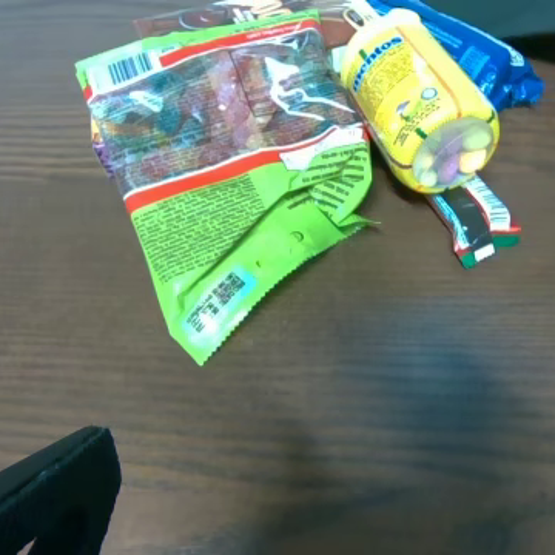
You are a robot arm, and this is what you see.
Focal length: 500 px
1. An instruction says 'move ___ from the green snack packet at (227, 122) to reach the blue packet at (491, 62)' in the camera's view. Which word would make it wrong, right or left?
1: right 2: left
2
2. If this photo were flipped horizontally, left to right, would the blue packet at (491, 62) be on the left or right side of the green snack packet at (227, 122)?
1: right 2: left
2
